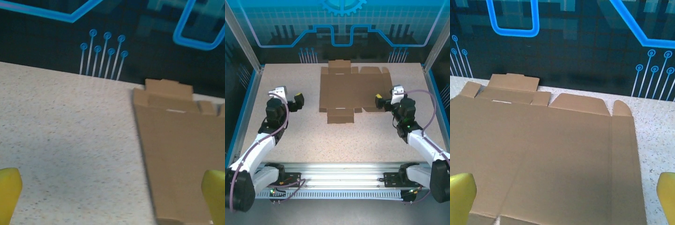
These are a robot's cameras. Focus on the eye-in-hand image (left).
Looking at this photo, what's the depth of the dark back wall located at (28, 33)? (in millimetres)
447 mm
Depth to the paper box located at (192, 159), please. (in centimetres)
39.0 cm
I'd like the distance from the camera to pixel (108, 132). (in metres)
0.393 m
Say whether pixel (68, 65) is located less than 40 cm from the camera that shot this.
No
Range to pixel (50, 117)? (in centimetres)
38.6 cm
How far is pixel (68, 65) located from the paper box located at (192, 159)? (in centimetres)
39.5 cm
